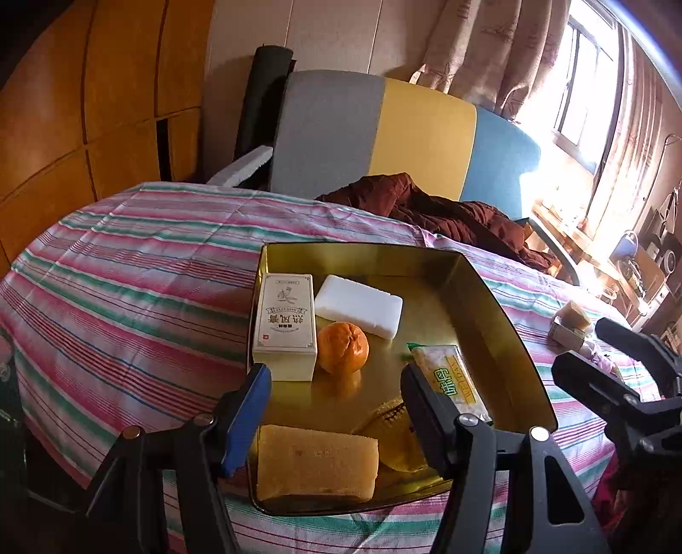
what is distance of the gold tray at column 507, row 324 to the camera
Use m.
0.25

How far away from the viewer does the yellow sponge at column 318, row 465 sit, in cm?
14

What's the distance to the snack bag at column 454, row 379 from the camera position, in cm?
22

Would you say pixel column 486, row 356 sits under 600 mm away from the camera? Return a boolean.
True

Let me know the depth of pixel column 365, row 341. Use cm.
24

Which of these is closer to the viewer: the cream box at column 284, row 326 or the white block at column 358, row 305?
cream box

